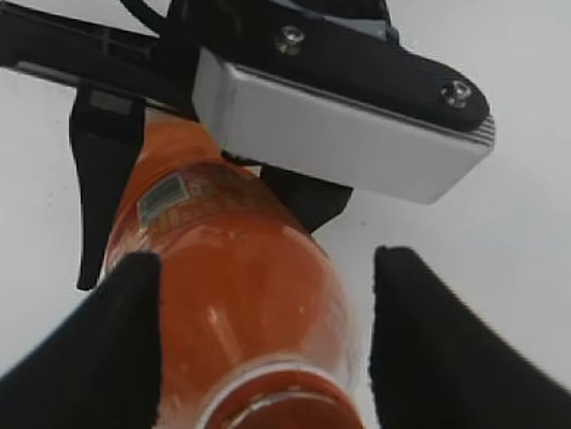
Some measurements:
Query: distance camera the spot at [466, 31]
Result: 0.350m
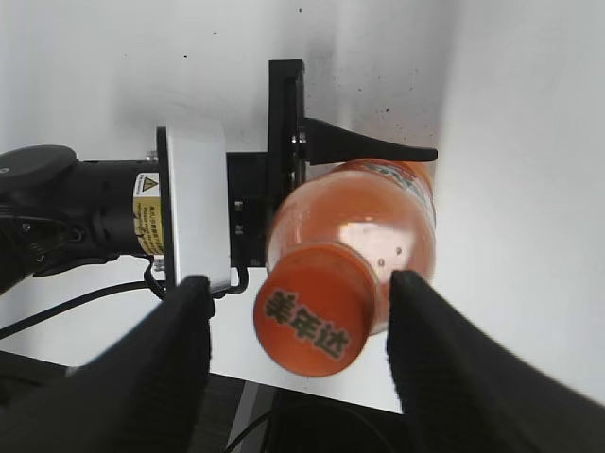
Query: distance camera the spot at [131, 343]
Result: 0.084m
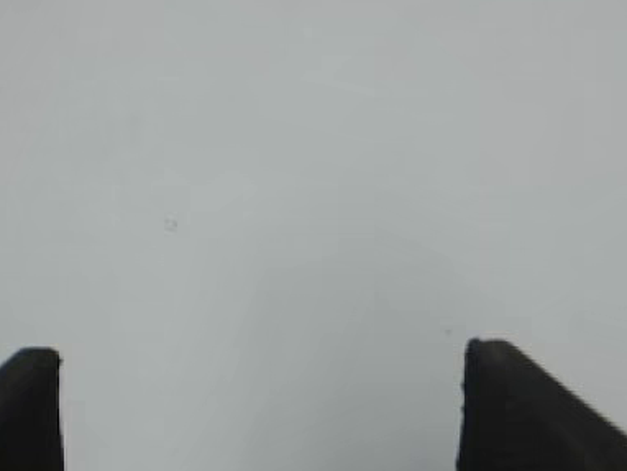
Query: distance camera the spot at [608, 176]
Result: 0.403m
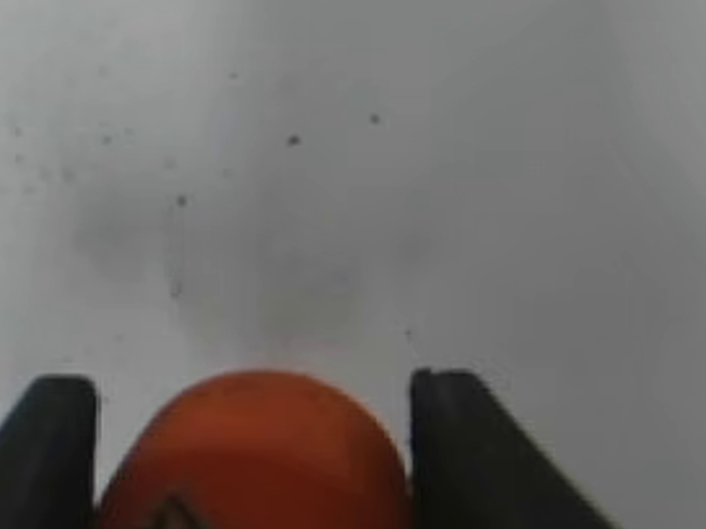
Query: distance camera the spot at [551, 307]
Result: 0.151m
